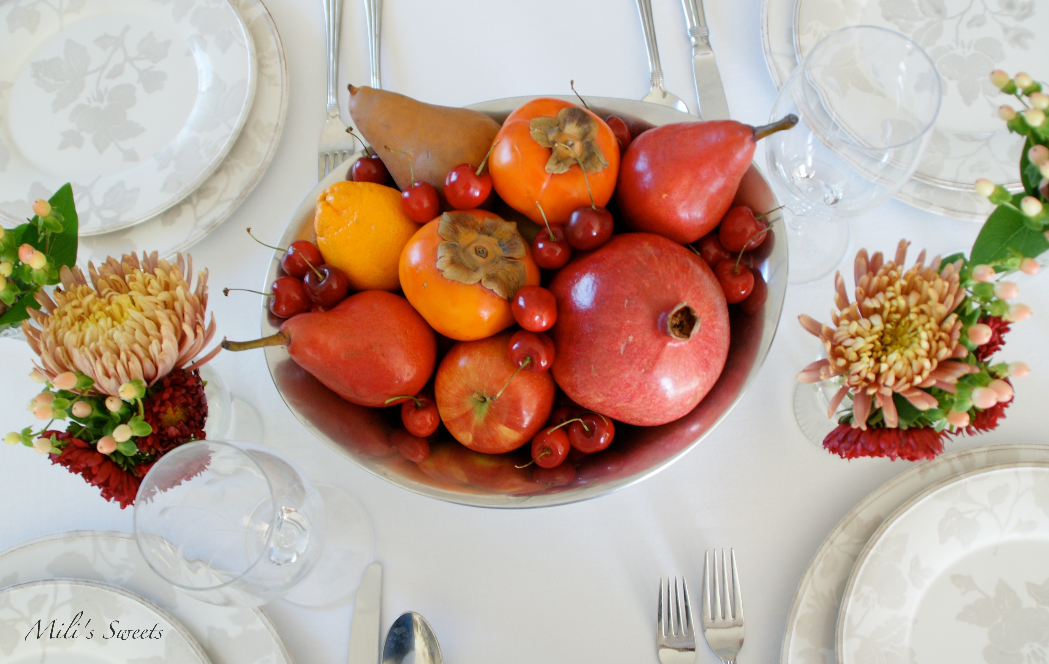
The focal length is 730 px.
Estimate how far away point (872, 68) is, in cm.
42.7
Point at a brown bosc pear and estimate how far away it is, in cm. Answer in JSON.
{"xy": [421, 134], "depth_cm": 41.6}
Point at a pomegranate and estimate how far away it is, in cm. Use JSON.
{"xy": [638, 329], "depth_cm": 36.3}
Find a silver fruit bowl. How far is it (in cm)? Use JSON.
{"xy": [501, 470], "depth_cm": 41.0}
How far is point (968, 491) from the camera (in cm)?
40.2
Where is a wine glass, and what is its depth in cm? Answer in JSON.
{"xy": [849, 137], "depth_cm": 41.9}
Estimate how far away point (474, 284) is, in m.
0.377
